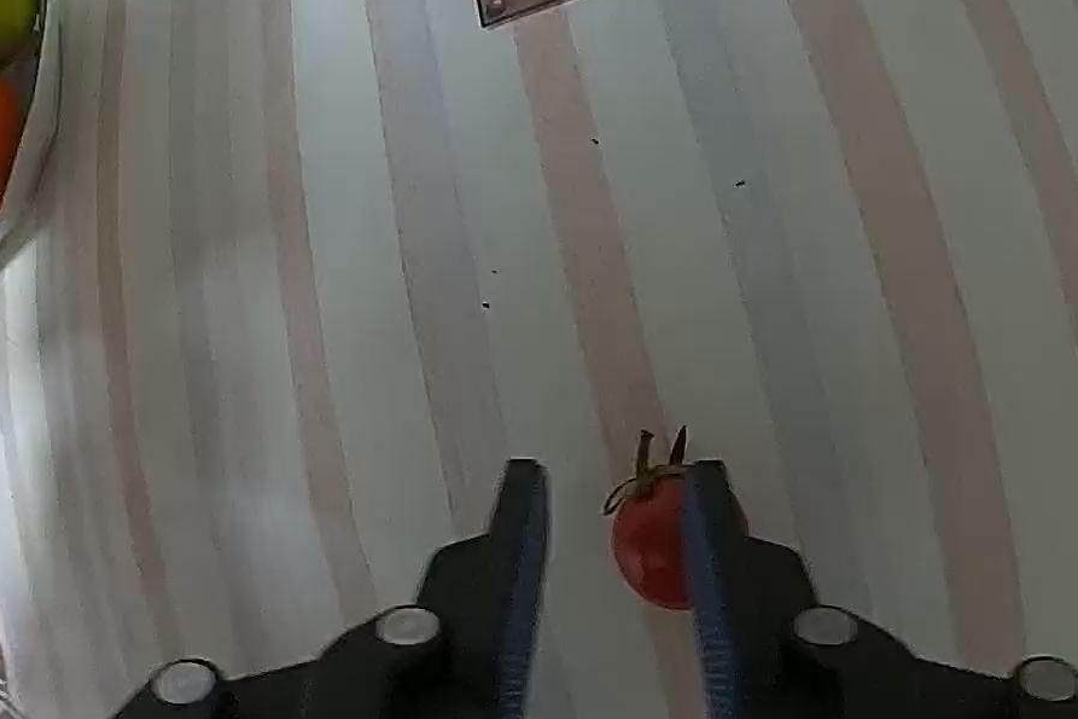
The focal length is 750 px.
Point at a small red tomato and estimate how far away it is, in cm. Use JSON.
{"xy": [647, 533], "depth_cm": 13.7}
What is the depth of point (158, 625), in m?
0.188
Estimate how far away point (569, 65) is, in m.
0.169
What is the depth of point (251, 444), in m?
0.182
